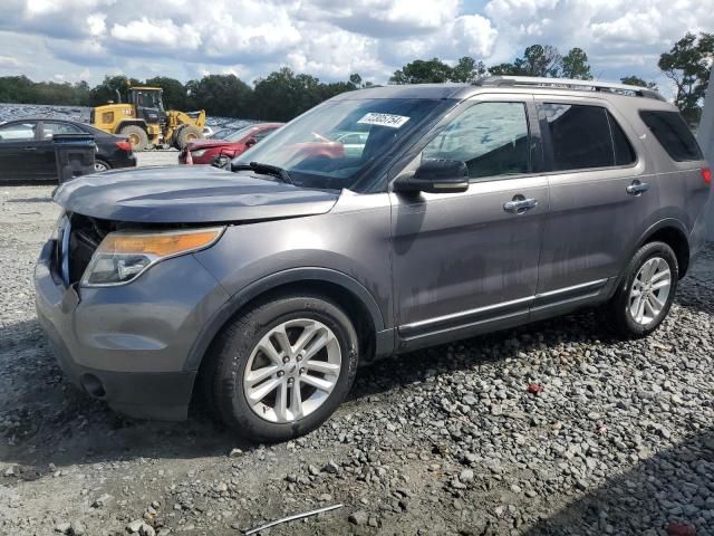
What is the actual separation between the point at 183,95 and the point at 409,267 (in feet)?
232

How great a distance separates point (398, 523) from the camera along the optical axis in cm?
267

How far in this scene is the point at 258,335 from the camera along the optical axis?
3.00 metres

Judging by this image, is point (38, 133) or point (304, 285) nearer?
point (304, 285)

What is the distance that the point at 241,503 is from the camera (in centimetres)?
278

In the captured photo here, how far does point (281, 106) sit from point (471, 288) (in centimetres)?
6907

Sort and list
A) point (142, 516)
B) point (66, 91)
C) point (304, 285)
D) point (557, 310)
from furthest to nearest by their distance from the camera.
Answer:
1. point (66, 91)
2. point (557, 310)
3. point (304, 285)
4. point (142, 516)

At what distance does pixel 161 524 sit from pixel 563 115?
11.1ft

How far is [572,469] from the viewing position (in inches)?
122

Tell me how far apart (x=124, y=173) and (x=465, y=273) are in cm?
213

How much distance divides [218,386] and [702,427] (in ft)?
8.90

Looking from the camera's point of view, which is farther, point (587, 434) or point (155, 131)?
point (155, 131)

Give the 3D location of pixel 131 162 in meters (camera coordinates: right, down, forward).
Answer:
(-5.12, -2.39, 14.24)

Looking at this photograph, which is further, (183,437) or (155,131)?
(155,131)

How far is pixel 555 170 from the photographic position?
13.2 feet

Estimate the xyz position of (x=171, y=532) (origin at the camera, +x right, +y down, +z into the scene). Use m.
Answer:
(-0.77, 1.09, 2.59)

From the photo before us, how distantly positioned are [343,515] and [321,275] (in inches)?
43.6

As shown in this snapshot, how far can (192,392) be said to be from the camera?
9.91 ft

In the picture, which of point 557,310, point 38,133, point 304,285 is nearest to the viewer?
point 304,285

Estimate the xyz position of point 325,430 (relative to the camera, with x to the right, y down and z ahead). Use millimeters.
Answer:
(-172, 878, 3395)

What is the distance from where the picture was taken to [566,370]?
4277 millimetres

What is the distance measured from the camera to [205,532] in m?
2.59

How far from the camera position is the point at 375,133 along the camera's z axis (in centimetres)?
366
